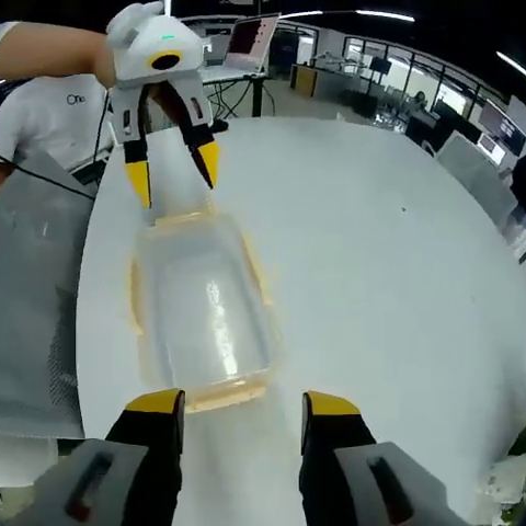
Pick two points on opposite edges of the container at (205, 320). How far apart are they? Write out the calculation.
Real span ≈ 15.2 cm
Edges: (136, 323), (266, 298)
Apparent span = √((266 - 136)² + (323 - 298)²) = 132 px
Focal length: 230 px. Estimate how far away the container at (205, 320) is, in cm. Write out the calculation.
Distance from the camera = focal length × real span / apparent span = 230 × 15.2 / 132 = 26.5 cm
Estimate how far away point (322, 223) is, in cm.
32.7
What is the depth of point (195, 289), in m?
0.27
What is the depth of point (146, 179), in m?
0.19
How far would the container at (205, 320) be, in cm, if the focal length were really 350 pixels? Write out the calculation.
Distance from the camera = focal length × real span / apparent span = 350 × 15.2 / 132 = 40.3 cm
